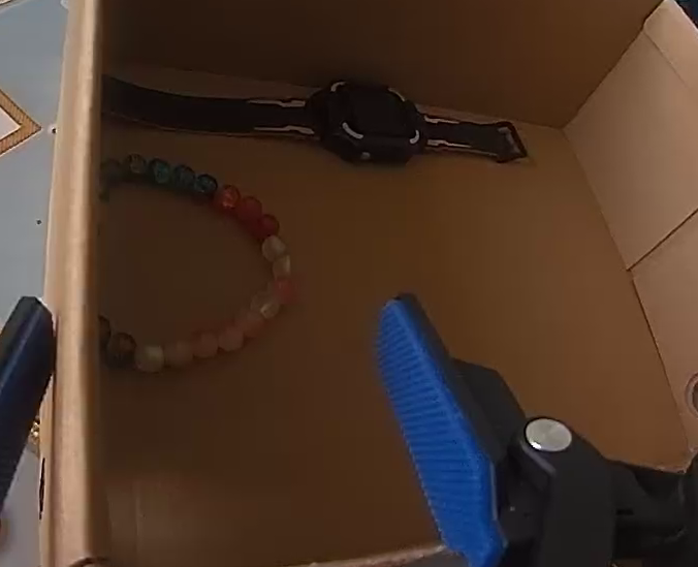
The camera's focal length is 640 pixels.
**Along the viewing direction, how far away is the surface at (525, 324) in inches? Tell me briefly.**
Close to 11.1 in.

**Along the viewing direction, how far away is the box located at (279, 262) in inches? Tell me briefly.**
Close to 9.2 in.

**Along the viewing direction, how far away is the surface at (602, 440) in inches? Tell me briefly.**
Close to 10.6 in.

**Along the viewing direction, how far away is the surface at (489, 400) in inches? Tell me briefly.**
Close to 3.7 in.

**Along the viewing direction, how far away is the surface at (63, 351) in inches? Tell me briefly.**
Close to 3.8 in.

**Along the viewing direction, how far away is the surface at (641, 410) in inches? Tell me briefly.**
Close to 11.4 in.

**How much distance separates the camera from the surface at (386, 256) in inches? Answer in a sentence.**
It's about 10.4 in away.

